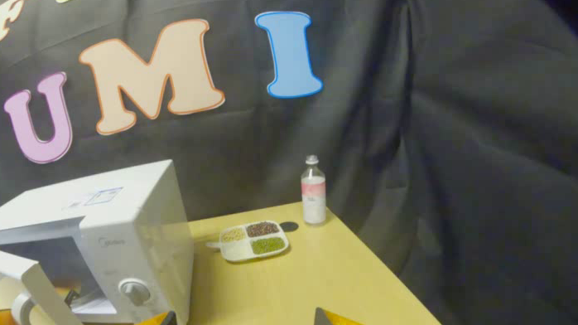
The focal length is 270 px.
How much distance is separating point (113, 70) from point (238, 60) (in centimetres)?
33.2

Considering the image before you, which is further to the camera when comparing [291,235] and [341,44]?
[341,44]

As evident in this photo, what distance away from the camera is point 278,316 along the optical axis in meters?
0.36

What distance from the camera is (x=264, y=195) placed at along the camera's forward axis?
75.9cm

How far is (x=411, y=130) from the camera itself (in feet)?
2.67

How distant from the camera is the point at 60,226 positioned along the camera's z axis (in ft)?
0.80

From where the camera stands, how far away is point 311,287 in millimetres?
428

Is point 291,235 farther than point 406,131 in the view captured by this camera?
No

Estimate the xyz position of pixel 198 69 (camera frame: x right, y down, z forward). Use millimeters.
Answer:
(-219, -284, 622)

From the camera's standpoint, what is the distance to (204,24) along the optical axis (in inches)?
23.34

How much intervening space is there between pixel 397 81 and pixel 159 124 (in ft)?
2.35

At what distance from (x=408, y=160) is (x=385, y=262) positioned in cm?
43.2

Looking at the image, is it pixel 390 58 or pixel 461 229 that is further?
pixel 390 58

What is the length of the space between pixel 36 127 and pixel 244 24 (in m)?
0.69

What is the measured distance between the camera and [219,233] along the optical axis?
643 mm

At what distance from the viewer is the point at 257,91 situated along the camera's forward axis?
68.0cm

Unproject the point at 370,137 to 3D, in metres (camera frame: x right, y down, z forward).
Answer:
(0.256, -0.096, 0.803)
